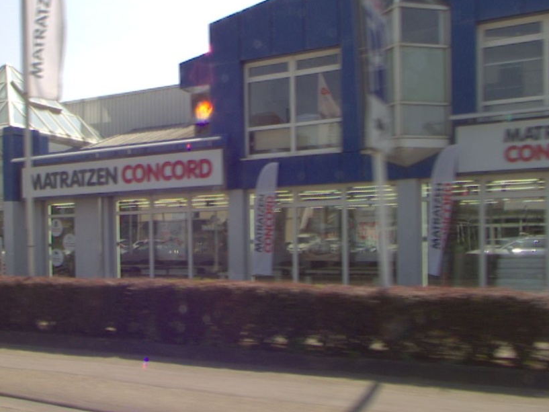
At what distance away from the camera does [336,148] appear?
1553cm

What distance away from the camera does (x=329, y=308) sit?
7.60 metres

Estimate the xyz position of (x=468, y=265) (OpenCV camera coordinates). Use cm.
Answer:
(464, 142, 1709)

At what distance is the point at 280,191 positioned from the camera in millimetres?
16076

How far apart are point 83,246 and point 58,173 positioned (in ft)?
6.84

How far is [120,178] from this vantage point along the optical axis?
55.2 ft

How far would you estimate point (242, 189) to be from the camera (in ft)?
52.8

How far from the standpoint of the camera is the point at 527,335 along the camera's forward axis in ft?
23.3

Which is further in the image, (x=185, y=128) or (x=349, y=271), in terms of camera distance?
(x=185, y=128)

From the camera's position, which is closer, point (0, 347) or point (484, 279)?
point (0, 347)

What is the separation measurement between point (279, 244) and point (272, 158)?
14.3 feet

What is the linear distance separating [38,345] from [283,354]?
11.8 ft

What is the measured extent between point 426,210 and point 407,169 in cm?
94

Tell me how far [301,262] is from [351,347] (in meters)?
11.8

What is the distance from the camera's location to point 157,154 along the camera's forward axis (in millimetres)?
16478

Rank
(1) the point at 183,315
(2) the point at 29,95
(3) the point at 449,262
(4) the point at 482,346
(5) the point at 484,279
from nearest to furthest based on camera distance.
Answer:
1. (4) the point at 482,346
2. (1) the point at 183,315
3. (2) the point at 29,95
4. (5) the point at 484,279
5. (3) the point at 449,262

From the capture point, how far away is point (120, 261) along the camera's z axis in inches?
851

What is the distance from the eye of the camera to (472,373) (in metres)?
6.88

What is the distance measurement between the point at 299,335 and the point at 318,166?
793 centimetres

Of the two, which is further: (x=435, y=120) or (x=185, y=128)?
(x=185, y=128)

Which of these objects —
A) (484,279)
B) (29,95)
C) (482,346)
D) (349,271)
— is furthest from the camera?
(349,271)

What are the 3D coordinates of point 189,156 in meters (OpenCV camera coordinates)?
(-2.10, -1.18, 16.14)

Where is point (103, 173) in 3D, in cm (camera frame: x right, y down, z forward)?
(-451, -83, 1707)
